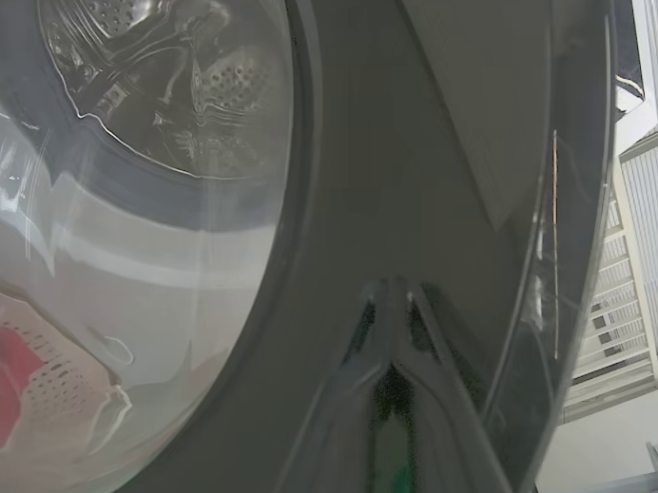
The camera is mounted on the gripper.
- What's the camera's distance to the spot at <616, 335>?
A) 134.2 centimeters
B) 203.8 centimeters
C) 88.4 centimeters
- B) 203.8 centimeters
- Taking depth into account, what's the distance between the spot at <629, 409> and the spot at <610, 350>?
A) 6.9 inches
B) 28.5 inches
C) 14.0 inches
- C) 14.0 inches
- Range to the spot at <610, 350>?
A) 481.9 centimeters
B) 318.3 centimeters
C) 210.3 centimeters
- C) 210.3 centimeters
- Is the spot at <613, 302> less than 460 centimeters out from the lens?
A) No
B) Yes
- B) Yes
